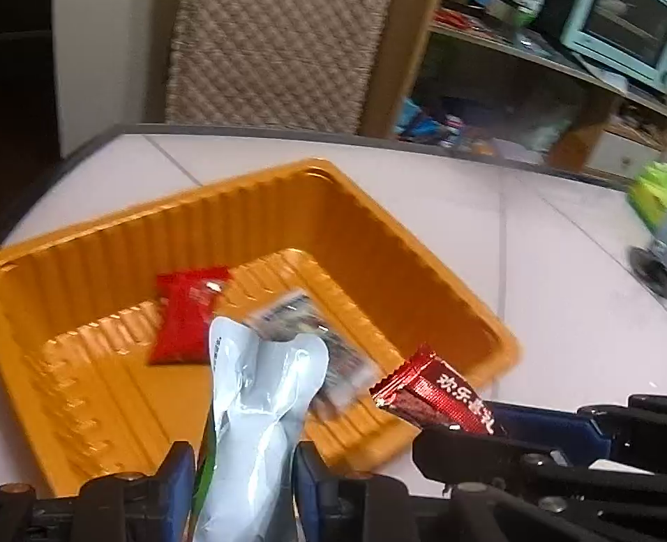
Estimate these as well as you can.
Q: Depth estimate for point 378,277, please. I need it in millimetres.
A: About 378 mm.
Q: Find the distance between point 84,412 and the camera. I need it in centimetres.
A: About 27 cm.
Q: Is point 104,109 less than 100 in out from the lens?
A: Yes.
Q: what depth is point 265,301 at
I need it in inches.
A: About 15 in.
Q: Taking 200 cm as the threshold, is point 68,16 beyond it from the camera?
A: No.
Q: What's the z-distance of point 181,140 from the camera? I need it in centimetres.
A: About 50 cm.
